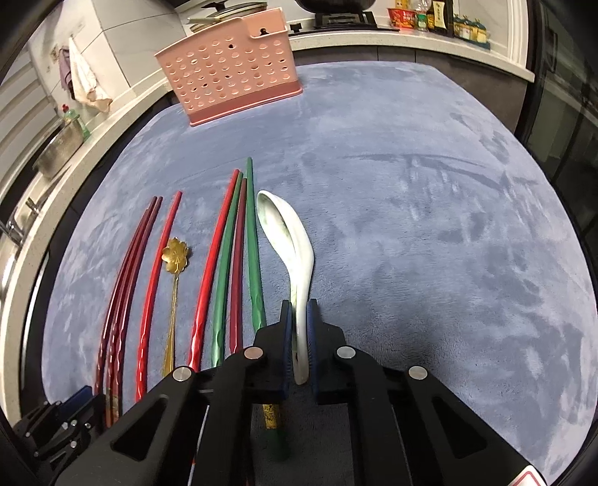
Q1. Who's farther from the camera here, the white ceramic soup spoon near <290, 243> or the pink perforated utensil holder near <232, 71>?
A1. That would be the pink perforated utensil holder.

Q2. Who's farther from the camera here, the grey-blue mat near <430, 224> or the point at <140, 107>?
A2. That would be the point at <140, 107>.

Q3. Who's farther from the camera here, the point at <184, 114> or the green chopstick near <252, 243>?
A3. That would be the point at <184, 114>.

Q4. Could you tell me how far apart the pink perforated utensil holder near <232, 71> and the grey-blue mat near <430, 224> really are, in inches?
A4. ~12 inches

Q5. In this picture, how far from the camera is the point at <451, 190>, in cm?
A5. It's about 15 centimetres away.

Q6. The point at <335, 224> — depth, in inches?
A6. The point at <335, 224> sits about 6 inches away.

